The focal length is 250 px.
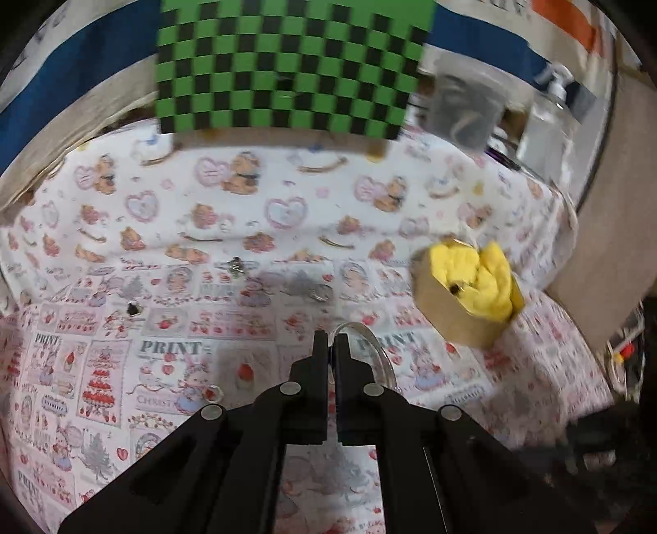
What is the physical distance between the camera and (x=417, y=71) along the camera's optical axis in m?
0.123

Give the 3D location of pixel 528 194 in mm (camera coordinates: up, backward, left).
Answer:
(104, -238, -261)

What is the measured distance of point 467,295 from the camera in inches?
9.25

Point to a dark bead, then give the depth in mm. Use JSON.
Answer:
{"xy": [132, 309], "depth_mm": 178}

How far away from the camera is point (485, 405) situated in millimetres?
159

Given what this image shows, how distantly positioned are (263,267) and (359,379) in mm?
180

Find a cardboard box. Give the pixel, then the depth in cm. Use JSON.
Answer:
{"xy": [451, 312], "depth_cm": 20.2}

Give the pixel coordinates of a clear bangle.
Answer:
(371, 348)

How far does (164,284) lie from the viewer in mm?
207

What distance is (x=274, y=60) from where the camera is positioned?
10.9 cm

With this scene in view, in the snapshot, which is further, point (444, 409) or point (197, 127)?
point (197, 127)

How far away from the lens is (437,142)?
0.650 ft

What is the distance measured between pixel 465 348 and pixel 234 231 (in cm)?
24.0

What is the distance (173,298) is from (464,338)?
0.268 m

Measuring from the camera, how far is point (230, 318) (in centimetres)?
19.4

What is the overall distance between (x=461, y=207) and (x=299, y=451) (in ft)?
0.916

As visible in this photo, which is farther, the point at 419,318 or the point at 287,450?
the point at 419,318

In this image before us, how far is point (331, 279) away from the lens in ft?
0.809

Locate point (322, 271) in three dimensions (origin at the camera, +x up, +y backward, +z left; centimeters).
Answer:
(0.3, -25.2, 0.4)

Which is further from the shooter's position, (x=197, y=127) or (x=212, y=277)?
(x=212, y=277)

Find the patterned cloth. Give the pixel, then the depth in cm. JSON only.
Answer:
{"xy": [287, 196], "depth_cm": 20.3}

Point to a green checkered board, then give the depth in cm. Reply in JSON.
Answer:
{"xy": [287, 65], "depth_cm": 11.3}
